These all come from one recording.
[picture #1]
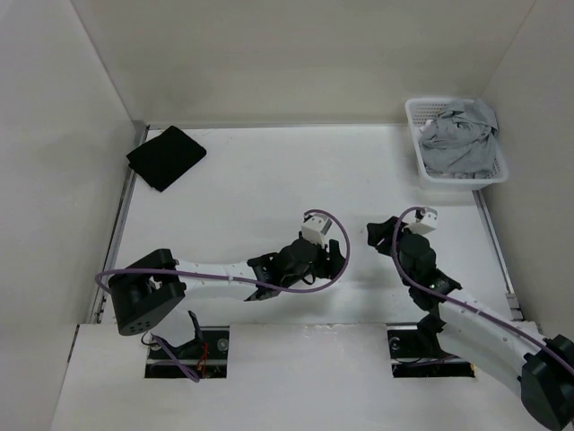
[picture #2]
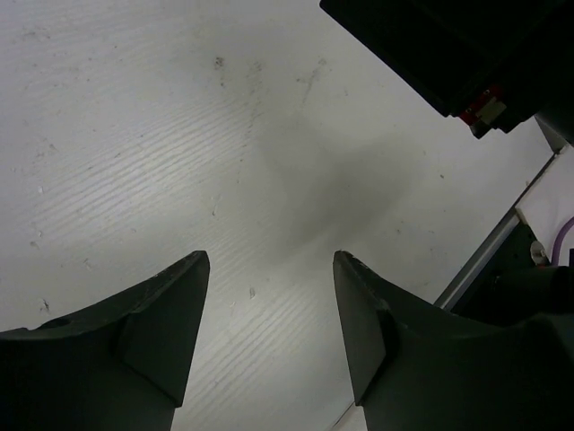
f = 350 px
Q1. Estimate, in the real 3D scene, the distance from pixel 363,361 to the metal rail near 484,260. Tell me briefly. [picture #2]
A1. About 0.317 m apart.

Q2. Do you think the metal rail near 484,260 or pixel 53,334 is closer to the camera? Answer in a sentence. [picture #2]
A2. It's pixel 53,334.

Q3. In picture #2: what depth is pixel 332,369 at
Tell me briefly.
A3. Somewhere near 0.259 m.

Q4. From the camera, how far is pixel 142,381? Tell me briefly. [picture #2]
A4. 0.083 m from the camera.

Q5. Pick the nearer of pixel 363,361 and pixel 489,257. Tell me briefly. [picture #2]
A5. Closer: pixel 363,361

